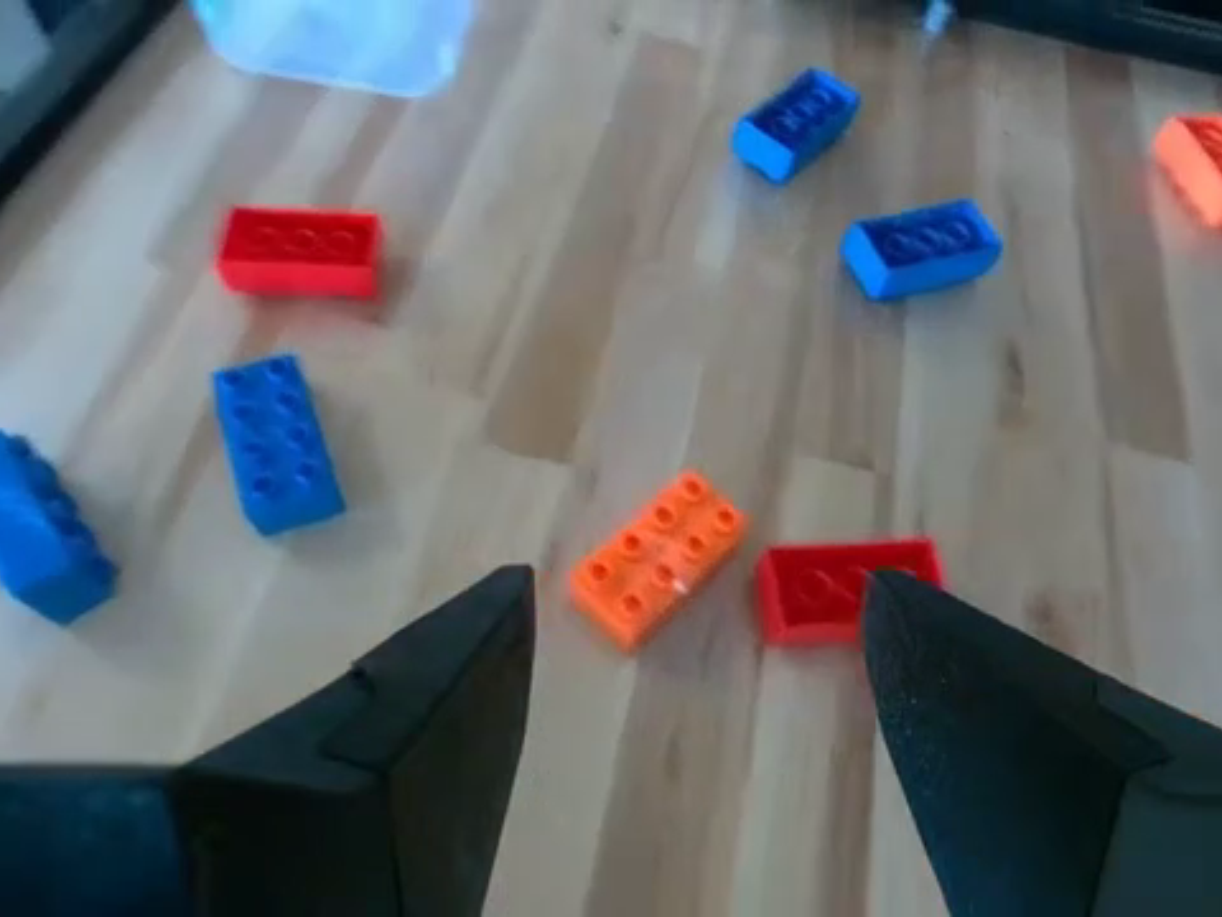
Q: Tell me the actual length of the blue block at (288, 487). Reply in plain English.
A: I'd put the blue block at (288, 487) at 66 mm.
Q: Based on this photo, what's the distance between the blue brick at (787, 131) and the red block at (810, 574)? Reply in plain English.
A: Approximately 240 mm.
